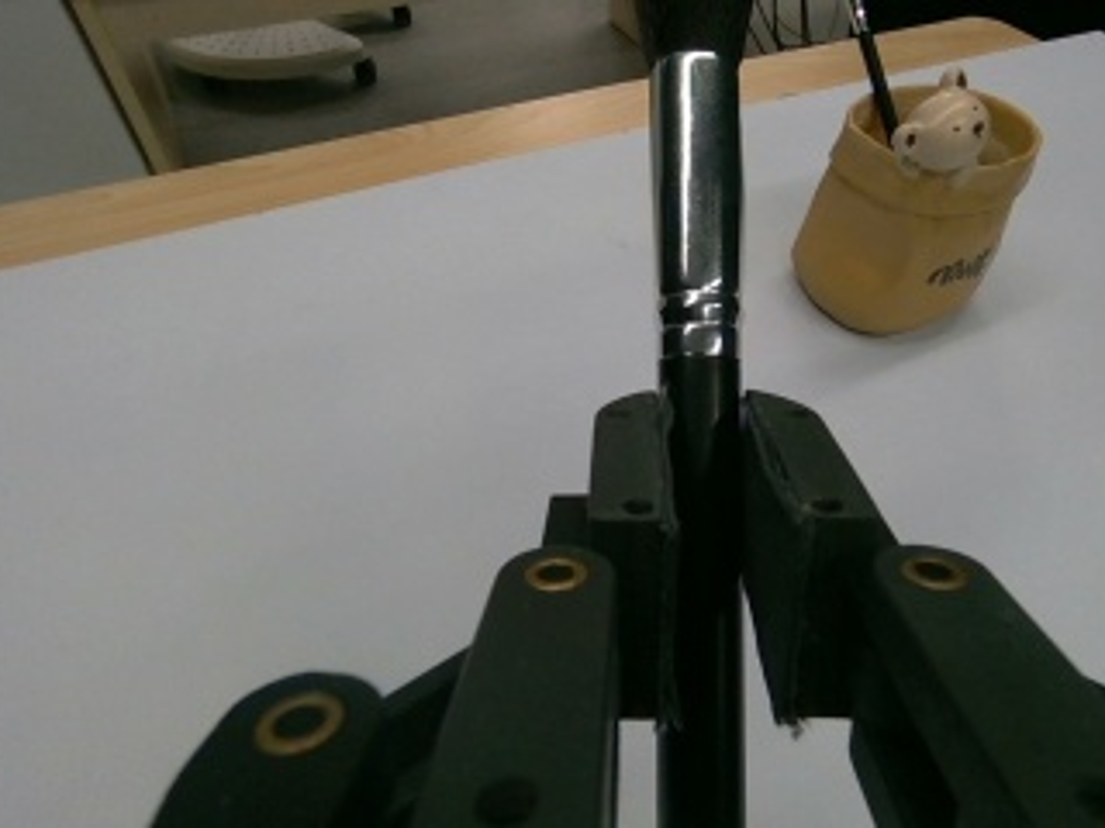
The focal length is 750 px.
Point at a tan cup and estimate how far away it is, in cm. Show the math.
Pixel: (896, 243)
Opposite edges: (827, 169), (996, 246)
Span in the image = sqrt((996 - 827)^2 + (246 - 169)^2) = 186 px
Real span ≈ 7.4 cm
Depth = focal length * real span / span in the image = 750 * 7.4 / 186 = 29.8 cm
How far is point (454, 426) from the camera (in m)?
0.28
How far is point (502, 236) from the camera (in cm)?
36.0
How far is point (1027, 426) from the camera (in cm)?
28.8
